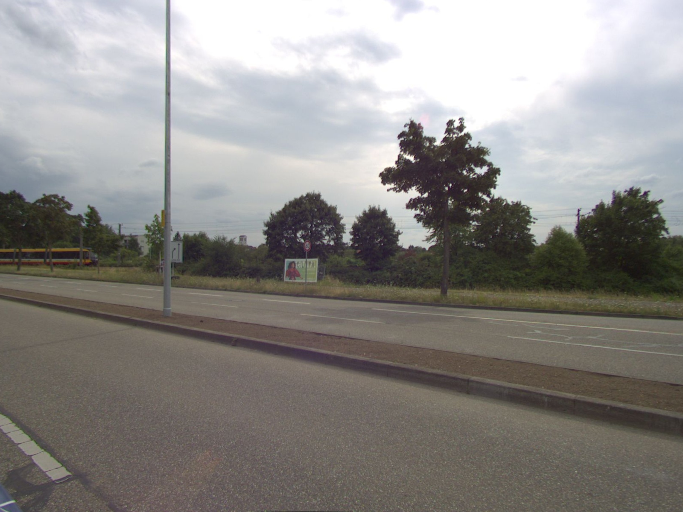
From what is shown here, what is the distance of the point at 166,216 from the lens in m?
9.88

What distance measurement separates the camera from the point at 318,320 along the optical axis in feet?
40.4

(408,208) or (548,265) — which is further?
(548,265)

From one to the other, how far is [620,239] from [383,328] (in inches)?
1843

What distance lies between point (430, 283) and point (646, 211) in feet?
78.0

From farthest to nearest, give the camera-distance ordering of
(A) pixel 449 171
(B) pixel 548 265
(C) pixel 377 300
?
1. (B) pixel 548 265
2. (C) pixel 377 300
3. (A) pixel 449 171

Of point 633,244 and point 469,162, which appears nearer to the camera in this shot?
point 469,162

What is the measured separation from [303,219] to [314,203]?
444 centimetres

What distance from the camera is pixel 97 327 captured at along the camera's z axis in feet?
32.4

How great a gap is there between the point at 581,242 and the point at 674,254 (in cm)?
1114

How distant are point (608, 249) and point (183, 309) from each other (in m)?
48.2

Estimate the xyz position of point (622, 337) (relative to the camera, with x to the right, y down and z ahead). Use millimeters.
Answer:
(6337, 1800, 10170)

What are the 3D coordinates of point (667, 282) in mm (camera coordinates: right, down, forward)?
(33478, 2642, 46642)

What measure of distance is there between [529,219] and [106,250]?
48.4 meters

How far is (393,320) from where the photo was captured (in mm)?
12939

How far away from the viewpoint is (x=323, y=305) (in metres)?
19.5

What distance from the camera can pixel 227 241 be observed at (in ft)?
179

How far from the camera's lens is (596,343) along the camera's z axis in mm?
9210

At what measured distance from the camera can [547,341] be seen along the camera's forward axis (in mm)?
9239

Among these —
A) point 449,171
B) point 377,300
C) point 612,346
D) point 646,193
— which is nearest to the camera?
point 612,346

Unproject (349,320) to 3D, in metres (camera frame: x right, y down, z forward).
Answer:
(0.21, 1.85, 12.57)

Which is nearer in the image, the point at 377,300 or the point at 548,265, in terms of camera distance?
the point at 377,300

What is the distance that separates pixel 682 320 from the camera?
1566 cm
